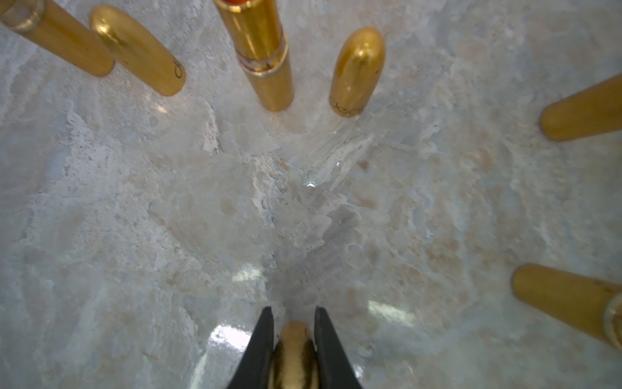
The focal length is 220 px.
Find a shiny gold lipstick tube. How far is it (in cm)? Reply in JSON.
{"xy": [251, 19], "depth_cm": 6.0}
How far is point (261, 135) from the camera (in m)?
0.114
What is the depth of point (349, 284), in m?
0.108
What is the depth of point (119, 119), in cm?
12.0
